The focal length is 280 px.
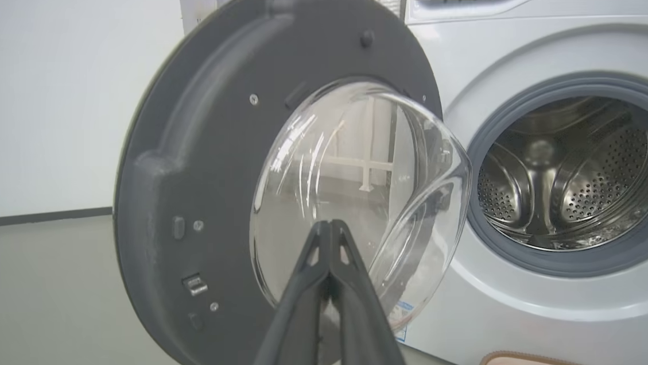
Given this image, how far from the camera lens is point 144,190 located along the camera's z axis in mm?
164

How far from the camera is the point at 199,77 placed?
177mm

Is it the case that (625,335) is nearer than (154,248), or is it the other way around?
(154,248)

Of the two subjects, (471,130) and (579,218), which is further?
(579,218)

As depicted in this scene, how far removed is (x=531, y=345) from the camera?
1.652 feet

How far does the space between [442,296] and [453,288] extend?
32 mm

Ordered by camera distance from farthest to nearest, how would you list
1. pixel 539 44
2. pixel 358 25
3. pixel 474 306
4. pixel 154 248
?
pixel 474 306 → pixel 539 44 → pixel 358 25 → pixel 154 248

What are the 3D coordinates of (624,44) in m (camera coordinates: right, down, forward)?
(0.400, -0.184, 0.345)

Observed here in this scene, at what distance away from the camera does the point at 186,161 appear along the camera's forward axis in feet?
0.572

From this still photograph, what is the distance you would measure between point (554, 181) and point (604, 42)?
0.455 m

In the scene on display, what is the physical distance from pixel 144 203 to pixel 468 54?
47.6cm

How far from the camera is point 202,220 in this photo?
0.187m

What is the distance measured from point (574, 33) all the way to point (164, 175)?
524mm

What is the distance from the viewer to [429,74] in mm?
381

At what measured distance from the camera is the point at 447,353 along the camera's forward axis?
23.64 inches

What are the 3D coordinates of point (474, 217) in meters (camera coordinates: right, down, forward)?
(0.277, 0.065, 0.510)

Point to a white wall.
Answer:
(48, 96)

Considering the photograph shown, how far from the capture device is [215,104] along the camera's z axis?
0.589ft
